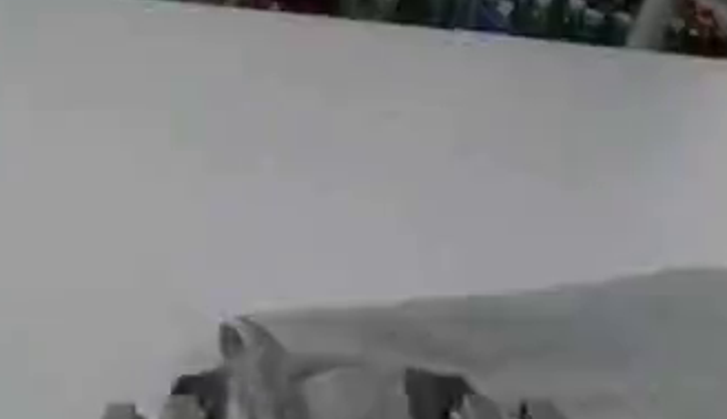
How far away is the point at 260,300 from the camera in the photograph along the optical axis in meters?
0.31

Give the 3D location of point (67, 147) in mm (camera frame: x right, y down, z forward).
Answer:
(-155, -32, 367)

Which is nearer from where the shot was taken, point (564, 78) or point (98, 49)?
point (98, 49)

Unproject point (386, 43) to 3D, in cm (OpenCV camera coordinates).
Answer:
(1.7, -13.4, 59.7)

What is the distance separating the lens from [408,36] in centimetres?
61.8

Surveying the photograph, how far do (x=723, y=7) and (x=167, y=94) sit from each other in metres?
1.14

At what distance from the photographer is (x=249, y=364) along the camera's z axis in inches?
10.63

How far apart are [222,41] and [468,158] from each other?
0.20m

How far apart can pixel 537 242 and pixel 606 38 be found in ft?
4.48

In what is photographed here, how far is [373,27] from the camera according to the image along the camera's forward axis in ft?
2.03

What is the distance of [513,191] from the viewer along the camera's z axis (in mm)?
445

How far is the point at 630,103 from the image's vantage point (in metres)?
0.61

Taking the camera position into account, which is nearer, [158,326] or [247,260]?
[158,326]

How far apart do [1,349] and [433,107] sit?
0.34m

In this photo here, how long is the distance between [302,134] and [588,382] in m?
0.21

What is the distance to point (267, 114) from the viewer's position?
45.0 cm

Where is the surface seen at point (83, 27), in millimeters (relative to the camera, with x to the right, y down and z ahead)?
(-194, -125, 485)

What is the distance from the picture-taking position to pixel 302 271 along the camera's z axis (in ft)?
1.09

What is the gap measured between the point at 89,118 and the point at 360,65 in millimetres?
220

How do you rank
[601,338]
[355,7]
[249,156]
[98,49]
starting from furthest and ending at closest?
[355,7] → [98,49] → [249,156] → [601,338]

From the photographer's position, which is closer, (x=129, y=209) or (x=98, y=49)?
(x=129, y=209)

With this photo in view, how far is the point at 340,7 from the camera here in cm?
140.8

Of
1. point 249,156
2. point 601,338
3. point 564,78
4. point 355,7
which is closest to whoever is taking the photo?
point 601,338
